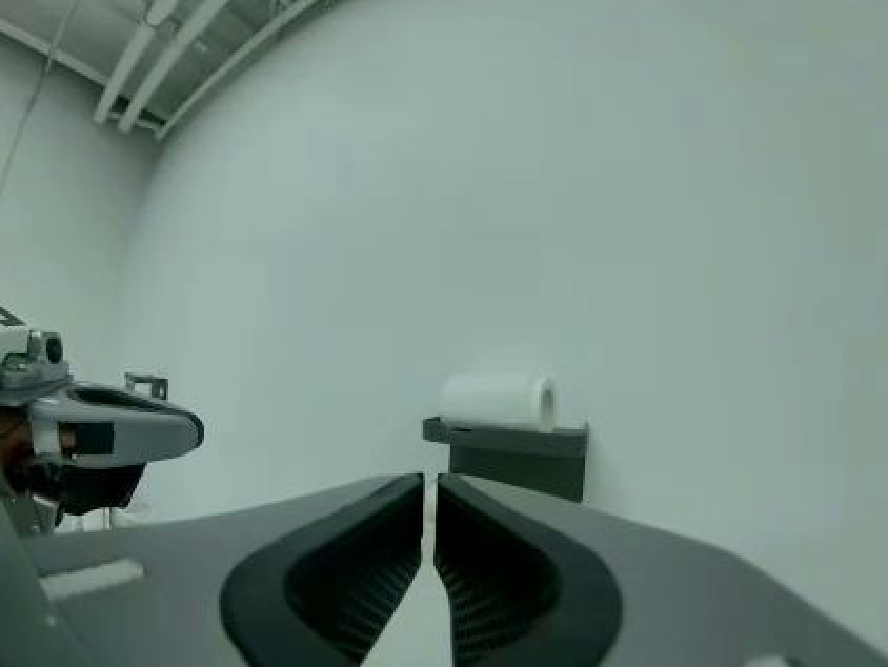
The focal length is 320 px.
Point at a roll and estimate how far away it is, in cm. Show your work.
Position in the image: (497, 402)
Edge pixels: (438, 401), (554, 401)
Apparent size = 554 - 438 = 116 px
Actual size: about 11.1 cm
Depth = focal length * actual size / apparent size = 320 * 11.1 / 116 = 30.6 cm
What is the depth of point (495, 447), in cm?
27.6
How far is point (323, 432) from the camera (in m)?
0.458
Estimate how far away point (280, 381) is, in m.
0.526
